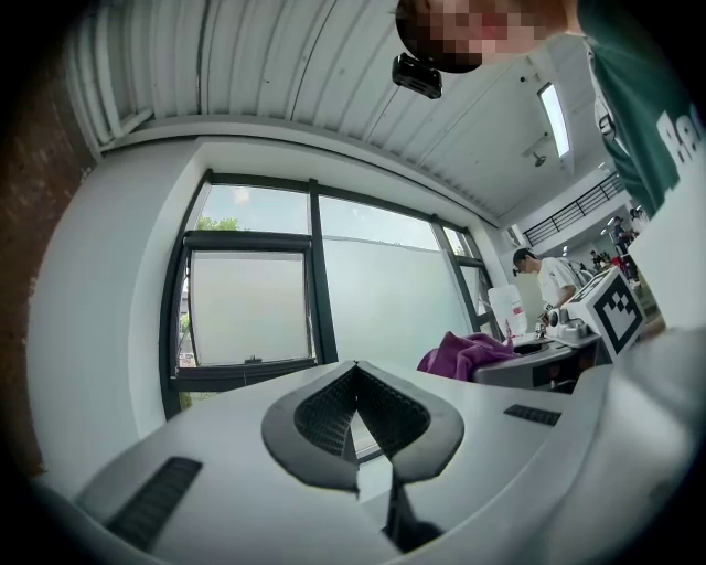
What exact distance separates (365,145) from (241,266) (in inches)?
55.68

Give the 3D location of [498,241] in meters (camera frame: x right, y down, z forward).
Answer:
(2.448, -0.688, 2.284)

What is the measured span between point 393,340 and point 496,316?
93.6cm

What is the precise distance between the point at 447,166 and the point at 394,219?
932 mm

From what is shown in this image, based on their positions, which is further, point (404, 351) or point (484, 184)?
point (484, 184)

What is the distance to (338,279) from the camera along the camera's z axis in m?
1.150

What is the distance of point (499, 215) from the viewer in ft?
8.204

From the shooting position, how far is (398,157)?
1412 millimetres

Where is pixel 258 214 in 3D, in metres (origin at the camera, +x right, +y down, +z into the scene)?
(-0.710, -0.496, 1.089)

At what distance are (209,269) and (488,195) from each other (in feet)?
11.303

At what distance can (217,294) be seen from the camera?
2.835ft

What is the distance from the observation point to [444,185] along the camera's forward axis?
1.688m

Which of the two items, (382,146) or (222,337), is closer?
(222,337)

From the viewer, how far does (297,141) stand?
3.340 feet

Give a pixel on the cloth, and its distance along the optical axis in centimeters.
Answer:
[469,356], 13.0 centimeters

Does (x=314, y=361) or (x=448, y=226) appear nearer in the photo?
(x=314, y=361)

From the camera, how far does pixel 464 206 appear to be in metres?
2.043

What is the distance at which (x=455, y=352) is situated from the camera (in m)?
0.147
